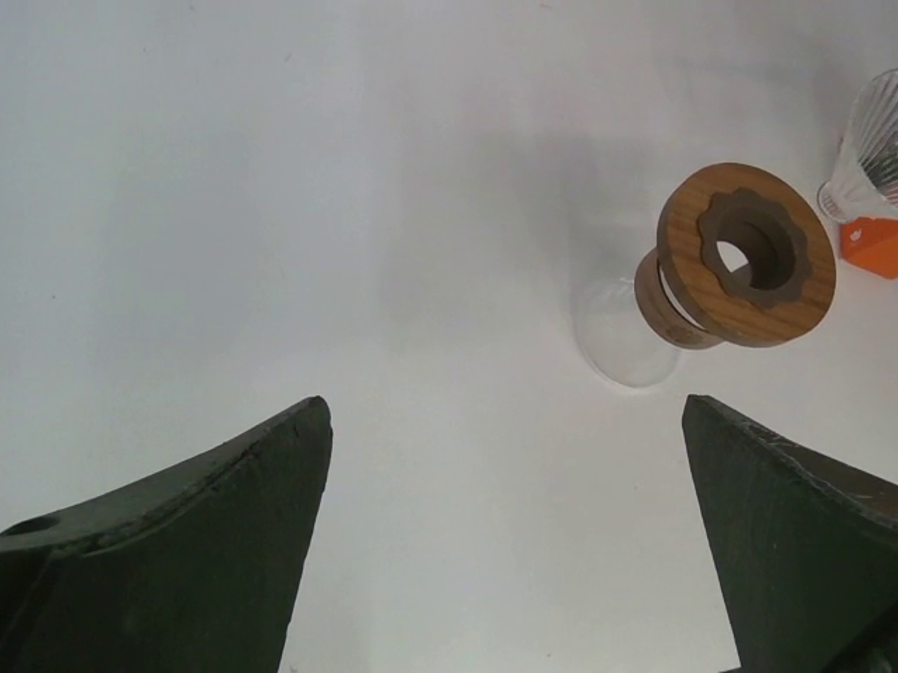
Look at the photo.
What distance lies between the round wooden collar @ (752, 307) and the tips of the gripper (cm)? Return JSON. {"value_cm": 18.9}
